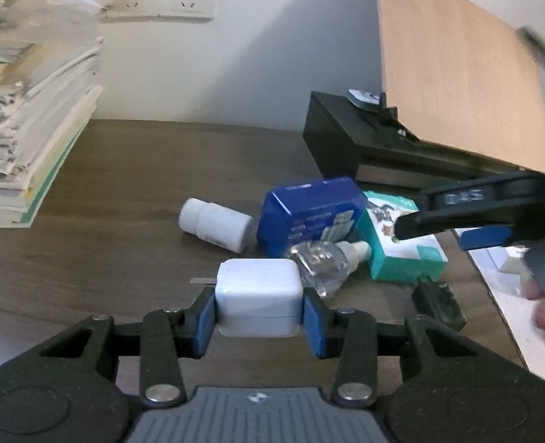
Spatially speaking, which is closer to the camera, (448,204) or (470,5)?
(448,204)

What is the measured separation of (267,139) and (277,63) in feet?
0.39

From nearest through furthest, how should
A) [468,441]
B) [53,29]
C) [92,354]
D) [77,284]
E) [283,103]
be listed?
1. [468,441]
2. [92,354]
3. [53,29]
4. [77,284]
5. [283,103]

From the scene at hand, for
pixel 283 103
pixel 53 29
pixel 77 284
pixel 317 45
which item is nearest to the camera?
pixel 53 29

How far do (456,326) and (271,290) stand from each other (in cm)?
18.7

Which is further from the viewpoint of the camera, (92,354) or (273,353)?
(273,353)

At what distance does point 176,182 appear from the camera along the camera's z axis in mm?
345

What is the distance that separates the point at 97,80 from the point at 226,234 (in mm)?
370

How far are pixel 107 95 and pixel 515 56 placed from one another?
2.294 ft

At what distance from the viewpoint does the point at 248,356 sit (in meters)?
0.20

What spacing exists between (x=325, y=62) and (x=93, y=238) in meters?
0.41

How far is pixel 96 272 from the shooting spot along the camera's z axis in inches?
8.94

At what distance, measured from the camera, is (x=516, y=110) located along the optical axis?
15.80 inches

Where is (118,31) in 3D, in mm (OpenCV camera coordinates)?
(-227, -284, 387)

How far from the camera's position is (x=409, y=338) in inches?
3.39

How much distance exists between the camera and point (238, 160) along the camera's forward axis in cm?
40.5

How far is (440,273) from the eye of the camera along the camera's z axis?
0.891 ft

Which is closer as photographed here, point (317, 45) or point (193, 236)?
point (193, 236)

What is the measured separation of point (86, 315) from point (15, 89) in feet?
0.58

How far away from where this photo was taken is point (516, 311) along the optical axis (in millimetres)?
262

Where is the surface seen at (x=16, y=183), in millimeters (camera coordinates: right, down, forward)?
(-214, -32, 210)

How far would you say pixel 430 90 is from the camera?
362mm

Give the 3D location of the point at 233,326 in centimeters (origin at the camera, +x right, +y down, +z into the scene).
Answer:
(-1.6, 4.3, 12.8)
